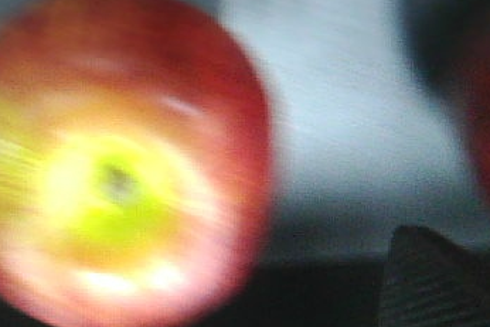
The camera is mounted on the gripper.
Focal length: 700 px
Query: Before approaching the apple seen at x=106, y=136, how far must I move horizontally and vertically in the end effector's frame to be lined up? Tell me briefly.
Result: You'd move 0.7 centimetres left and 2.1 centimetres up.
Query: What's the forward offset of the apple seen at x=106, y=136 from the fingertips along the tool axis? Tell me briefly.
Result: 1.4 centimetres along the approach axis.
